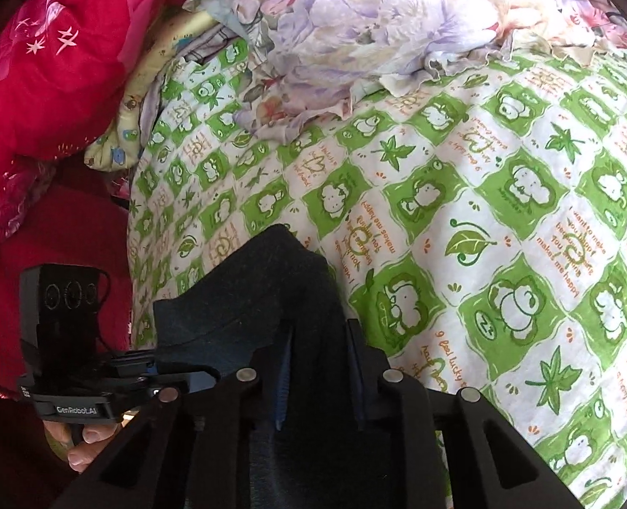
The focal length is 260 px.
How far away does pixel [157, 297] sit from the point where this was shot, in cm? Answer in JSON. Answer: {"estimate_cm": 23}
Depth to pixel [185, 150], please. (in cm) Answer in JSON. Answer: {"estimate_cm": 27}
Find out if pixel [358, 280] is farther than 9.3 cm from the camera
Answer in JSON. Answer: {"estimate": true}
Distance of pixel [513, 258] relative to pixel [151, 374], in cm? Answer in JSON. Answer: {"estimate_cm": 22}
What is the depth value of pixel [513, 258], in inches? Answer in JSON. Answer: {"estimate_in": 4}
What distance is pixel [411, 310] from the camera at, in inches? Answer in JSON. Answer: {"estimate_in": 5}
